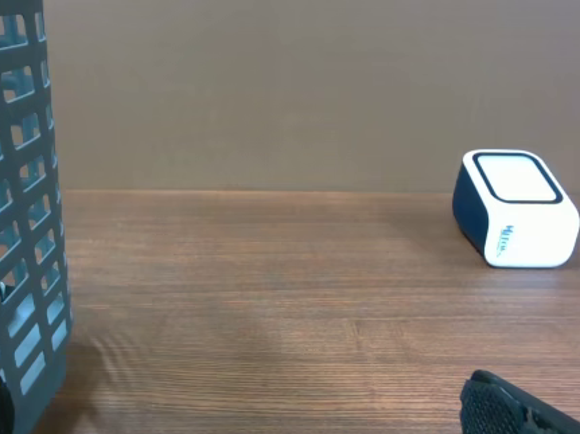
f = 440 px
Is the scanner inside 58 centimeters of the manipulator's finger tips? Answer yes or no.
Yes
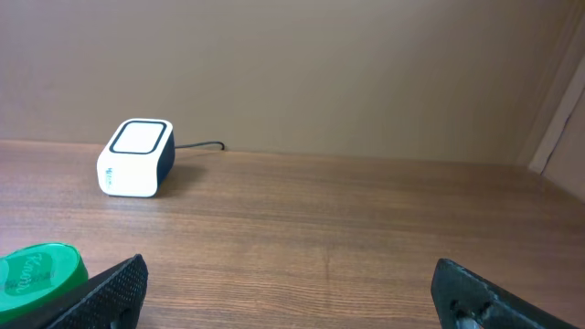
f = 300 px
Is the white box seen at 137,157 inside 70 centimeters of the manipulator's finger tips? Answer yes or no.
Yes
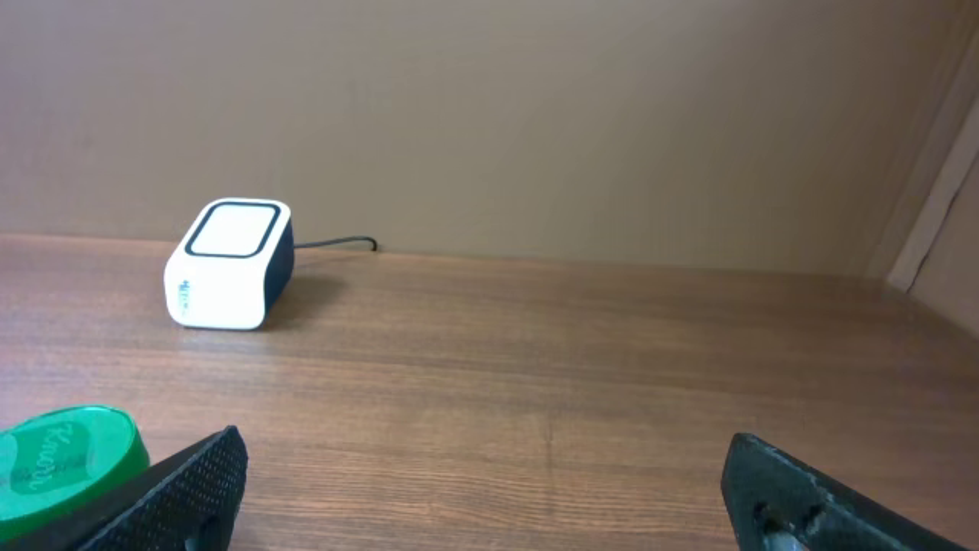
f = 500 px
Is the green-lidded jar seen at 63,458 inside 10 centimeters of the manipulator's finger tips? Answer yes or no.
No
